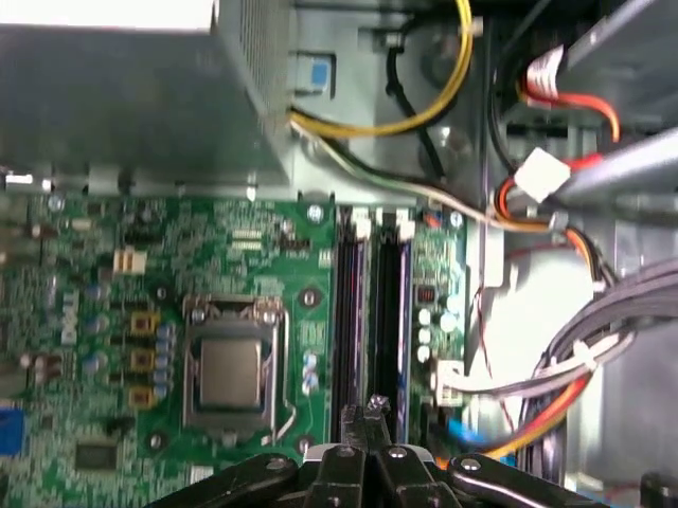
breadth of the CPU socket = 0.046 m
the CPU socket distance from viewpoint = 0.209 m
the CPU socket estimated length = 0.069 m
